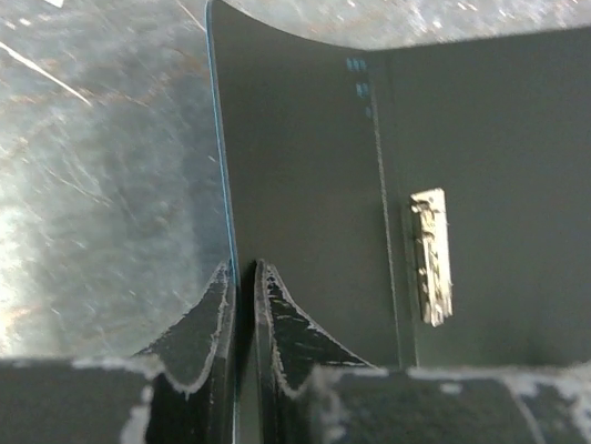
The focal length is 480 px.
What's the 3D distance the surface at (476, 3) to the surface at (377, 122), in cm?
12.3 centimeters

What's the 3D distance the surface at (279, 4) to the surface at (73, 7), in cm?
12.1 centimeters

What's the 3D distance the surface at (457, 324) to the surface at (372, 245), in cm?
12.5 centimeters

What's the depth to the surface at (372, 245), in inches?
12.7 inches

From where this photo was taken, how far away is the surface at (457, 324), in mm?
396 millimeters

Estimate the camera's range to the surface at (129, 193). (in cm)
26.7 centimeters

